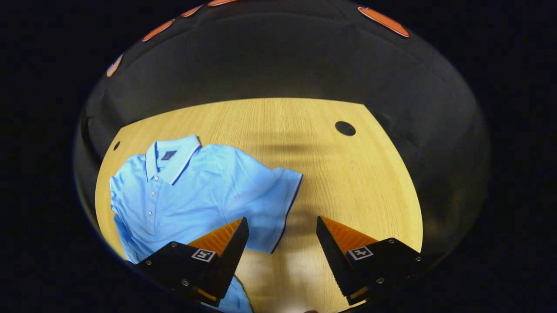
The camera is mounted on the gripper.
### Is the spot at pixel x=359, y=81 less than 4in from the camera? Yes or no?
No

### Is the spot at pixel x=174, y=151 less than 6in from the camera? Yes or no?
No

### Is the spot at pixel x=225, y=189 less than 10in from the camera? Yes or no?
Yes

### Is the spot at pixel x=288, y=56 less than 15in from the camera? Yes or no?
Yes

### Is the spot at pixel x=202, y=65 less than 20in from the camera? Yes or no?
Yes

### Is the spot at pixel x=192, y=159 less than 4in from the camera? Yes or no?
No

